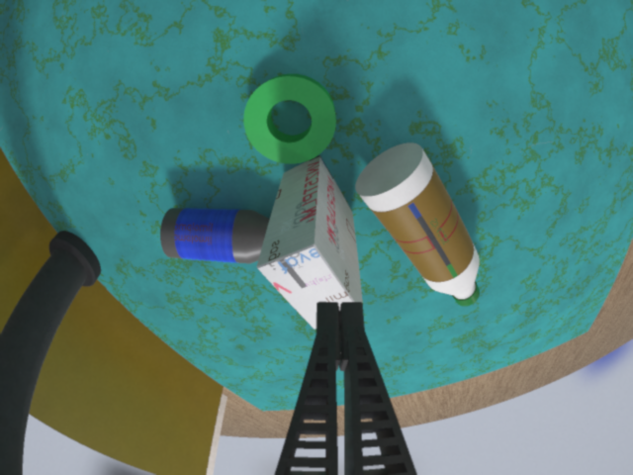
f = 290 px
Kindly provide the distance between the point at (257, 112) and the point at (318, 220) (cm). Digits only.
9.4
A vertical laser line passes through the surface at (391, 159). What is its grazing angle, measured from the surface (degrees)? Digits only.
0
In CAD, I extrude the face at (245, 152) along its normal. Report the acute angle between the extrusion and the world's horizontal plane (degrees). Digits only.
90
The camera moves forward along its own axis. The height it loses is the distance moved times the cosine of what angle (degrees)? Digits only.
38
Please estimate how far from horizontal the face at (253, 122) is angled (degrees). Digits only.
0
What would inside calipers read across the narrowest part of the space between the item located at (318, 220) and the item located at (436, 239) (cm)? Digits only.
1.7
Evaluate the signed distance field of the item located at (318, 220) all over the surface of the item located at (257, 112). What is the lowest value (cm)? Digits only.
0.6
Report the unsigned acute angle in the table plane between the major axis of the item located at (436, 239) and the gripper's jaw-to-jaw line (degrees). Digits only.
50
